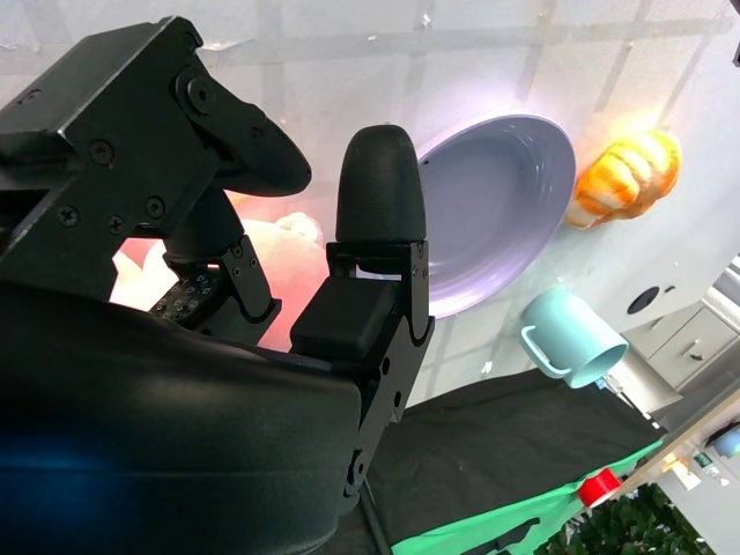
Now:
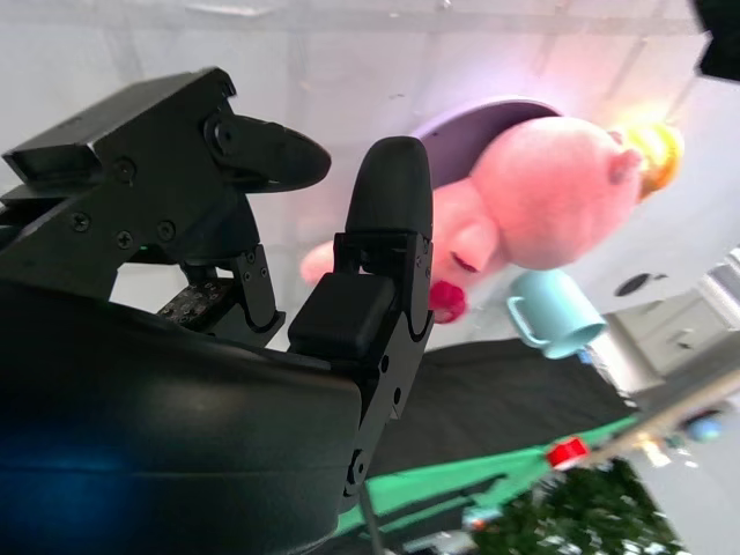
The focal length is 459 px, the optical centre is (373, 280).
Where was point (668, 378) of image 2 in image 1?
[685, 393]
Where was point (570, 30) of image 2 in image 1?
[555, 40]
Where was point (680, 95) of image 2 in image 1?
[671, 99]
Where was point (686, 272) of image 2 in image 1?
[692, 281]
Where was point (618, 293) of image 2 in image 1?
[631, 310]
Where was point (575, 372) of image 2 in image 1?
[595, 400]
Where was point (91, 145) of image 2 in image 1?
on the gripper
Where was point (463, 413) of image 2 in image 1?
[484, 457]
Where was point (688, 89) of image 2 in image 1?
[678, 92]
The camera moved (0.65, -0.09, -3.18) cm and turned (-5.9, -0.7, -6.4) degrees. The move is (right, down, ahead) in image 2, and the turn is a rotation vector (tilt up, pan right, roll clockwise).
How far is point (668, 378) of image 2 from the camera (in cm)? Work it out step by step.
In image 1: (685, 393)
Lens distortion: small
With the camera's turn undone = (685, 393) rotated by (5.9, 0.7, 6.4) degrees = (674, 378)
Shift in x = 674 - 668 = 6 px, too small to triangulate
Estimated depth: about 184.9 cm
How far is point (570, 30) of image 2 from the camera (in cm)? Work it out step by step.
In image 1: (555, 40)
Lens distortion: small
With the camera's turn undone = (555, 40) rotated by (5.9, 0.7, 6.4) degrees = (603, -1)
Shift in x = 603 - 570 = 33 px
Pixels from centre = 603 - 373 = 230 px
Depth = (focal length * move right - pixels from centre * move ahead) / shift = (459 * 0.65 - 230 * (-3.18)) / 33 = (298.35 - (-731.4)) / 33 = 1029.75 / 33 = 31.2 cm
